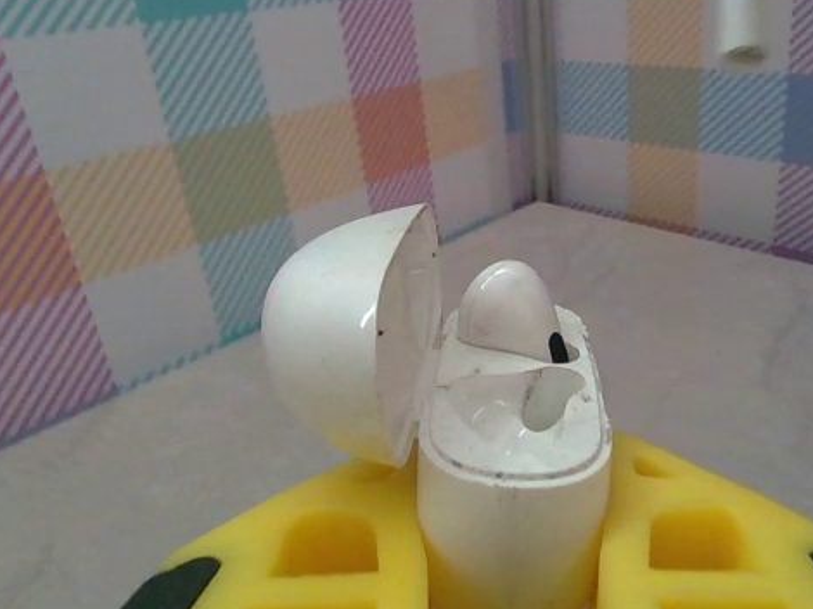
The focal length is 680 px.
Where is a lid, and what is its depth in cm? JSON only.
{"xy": [352, 312], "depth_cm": 6.4}
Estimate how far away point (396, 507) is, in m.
0.069
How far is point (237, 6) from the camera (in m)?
0.545
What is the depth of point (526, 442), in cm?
6.5
